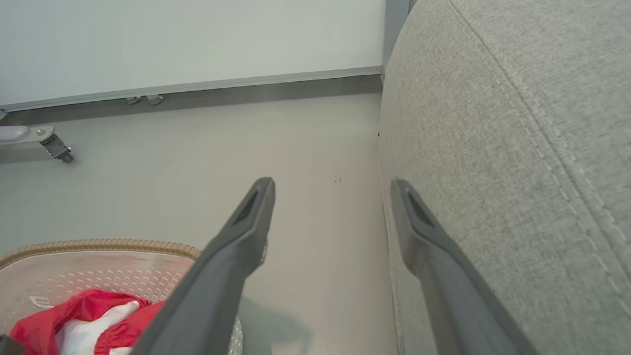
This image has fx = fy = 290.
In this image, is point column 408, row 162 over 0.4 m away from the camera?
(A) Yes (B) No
B
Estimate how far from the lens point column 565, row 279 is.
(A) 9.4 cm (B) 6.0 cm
A
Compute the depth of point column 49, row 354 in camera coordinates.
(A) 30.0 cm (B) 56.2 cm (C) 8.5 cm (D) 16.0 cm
A
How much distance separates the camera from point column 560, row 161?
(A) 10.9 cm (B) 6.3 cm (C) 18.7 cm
A
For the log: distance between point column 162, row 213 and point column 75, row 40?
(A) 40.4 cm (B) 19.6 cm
A
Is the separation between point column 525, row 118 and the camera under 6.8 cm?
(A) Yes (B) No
B
